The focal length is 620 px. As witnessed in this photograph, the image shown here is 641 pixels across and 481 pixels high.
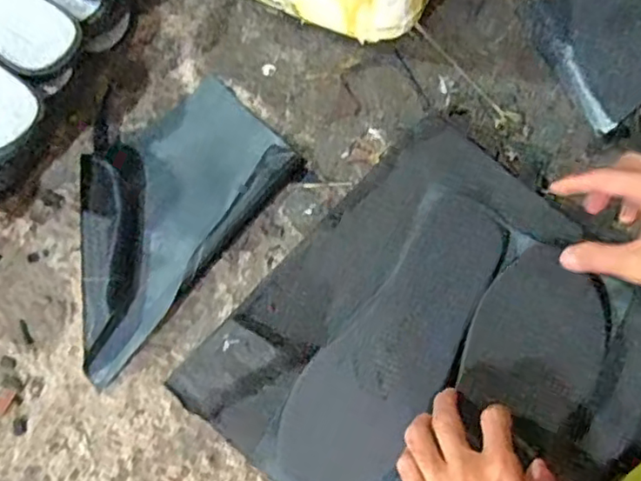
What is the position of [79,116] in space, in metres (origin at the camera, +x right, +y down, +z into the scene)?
(-0.234, -0.120, 0.619)

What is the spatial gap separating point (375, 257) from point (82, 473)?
1.000 feet

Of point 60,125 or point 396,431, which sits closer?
point 396,431

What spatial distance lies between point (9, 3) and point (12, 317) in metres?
0.279

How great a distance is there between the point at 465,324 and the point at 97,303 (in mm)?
316

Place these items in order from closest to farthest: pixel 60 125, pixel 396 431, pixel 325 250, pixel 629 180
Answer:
pixel 629 180
pixel 396 431
pixel 325 250
pixel 60 125

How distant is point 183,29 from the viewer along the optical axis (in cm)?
64.3

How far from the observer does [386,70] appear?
605mm

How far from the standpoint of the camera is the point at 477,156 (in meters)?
0.564

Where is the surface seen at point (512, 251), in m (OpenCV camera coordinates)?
(0.162, 0.010, 0.518)

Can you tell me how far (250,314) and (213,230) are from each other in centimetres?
9.4

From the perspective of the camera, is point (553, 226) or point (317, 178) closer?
point (553, 226)

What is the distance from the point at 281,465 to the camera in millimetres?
484

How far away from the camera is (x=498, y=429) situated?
0.412 meters

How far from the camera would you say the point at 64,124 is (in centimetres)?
61.5

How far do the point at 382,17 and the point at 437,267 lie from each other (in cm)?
23.2

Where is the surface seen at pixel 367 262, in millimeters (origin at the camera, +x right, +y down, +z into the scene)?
(40, 19, 528)

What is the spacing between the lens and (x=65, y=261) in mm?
588

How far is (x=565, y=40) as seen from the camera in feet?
1.910

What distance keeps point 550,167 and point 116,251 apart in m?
0.398

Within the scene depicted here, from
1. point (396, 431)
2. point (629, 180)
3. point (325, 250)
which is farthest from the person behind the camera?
point (325, 250)

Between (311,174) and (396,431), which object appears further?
(311,174)

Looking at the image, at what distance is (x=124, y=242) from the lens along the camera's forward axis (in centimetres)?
56.8
